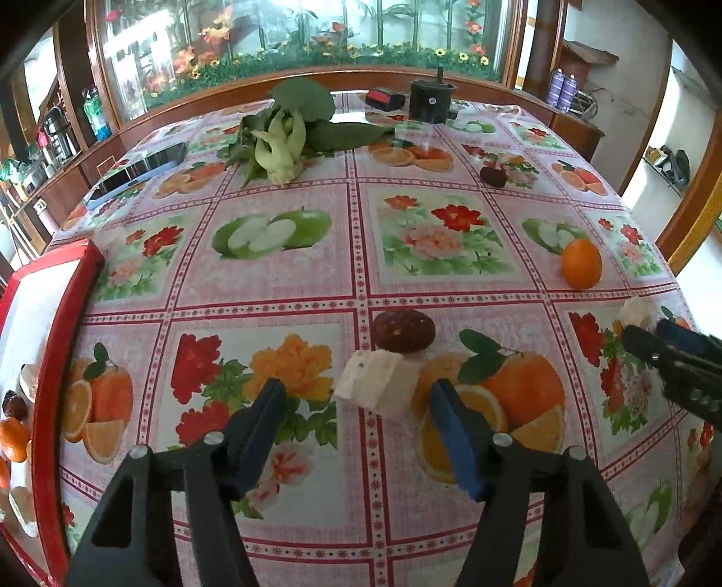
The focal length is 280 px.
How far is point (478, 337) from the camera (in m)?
0.137
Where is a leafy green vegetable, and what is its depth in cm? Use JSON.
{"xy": [282, 131], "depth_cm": 20.8}
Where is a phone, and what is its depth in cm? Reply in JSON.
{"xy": [138, 170], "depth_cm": 25.6}
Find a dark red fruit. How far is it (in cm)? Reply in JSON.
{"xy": [403, 331], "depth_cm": 12.0}
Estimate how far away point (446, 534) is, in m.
0.086
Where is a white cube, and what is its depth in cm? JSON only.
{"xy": [375, 382], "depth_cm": 10.1}
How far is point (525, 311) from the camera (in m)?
0.147
